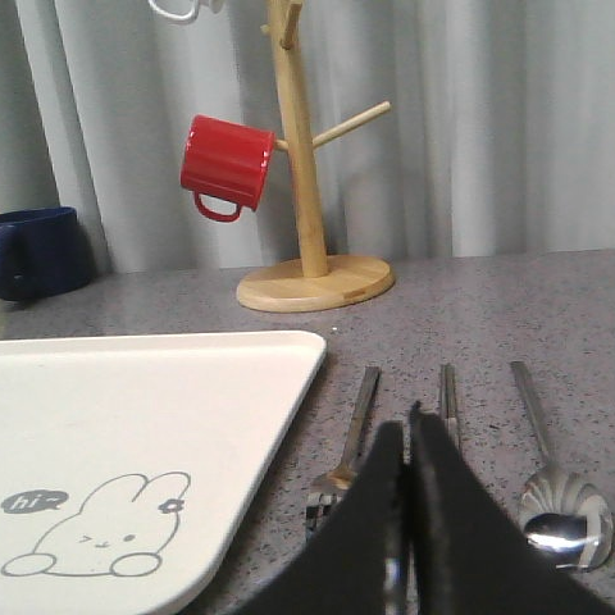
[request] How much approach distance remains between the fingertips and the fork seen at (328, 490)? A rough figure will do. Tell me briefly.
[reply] 5 inches in the pointing direction.
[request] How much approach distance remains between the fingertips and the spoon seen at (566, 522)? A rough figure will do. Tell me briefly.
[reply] 4 inches in the pointing direction.
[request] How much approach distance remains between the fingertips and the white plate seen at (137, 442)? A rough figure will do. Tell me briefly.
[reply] 8 inches in the pointing direction.
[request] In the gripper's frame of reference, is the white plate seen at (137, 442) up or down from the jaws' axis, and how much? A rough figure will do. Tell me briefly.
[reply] You'd move 5 inches down.
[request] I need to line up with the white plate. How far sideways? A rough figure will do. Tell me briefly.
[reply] Looks like 6 inches to the left.
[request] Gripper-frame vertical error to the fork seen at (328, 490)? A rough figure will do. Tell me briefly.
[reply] The gripper should go 4 inches down.
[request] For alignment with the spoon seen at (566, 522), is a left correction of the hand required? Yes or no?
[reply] no
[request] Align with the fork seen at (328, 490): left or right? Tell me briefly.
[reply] It's left for the fork seen at (328, 490).
